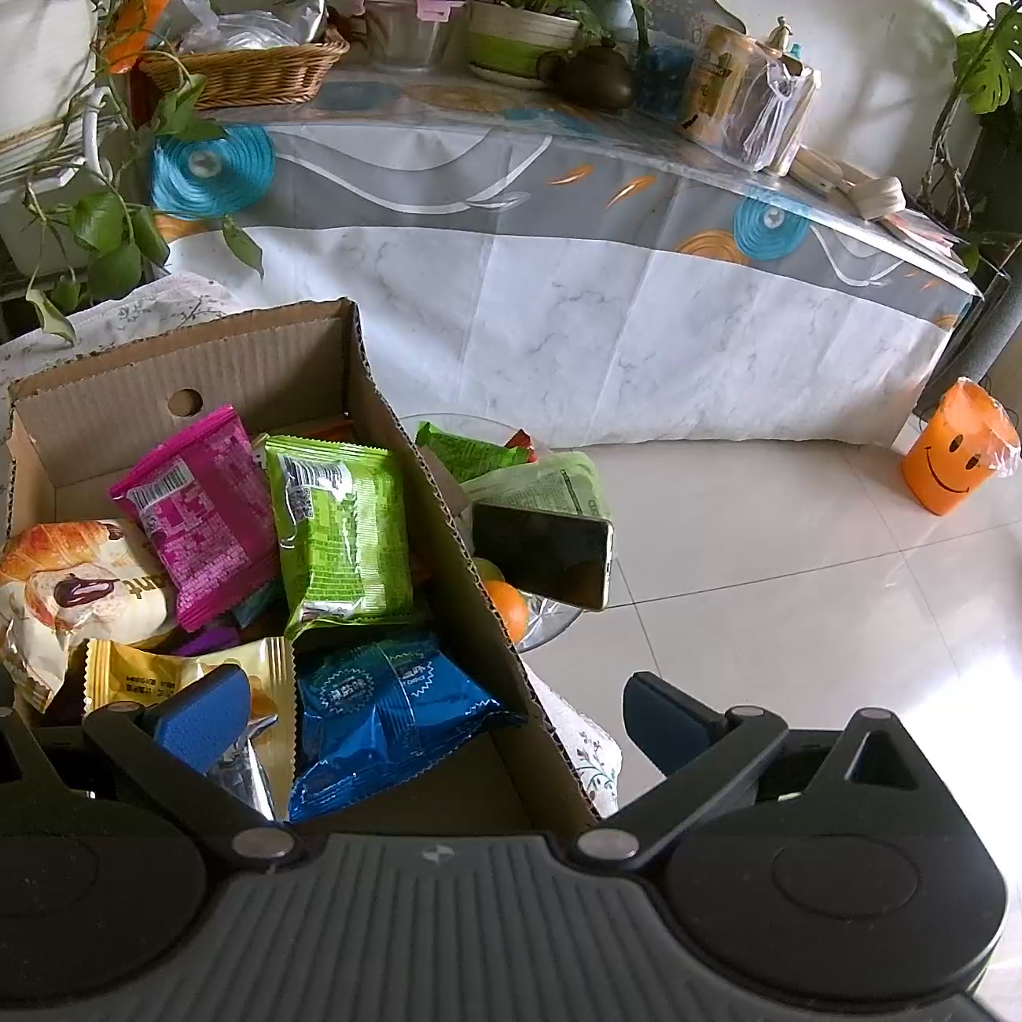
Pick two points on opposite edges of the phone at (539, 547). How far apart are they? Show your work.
Physical size ≈ 7.3 cm
Edges: (534, 592), (545, 511)
Size in the image = sqrt((545 - 534)^2 + (592 - 511)^2) = 82 px
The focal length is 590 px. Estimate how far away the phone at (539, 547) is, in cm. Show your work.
Depth = focal length * physical size / size in the image = 590 * 7.3 / 82 = 52.5 cm
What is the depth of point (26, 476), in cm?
24.8
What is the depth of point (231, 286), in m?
0.487
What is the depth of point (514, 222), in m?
0.486
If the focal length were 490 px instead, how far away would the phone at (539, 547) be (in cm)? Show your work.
Depth = focal length * physical size / size in the image = 490 * 7.3 / 82 = 43.6 cm
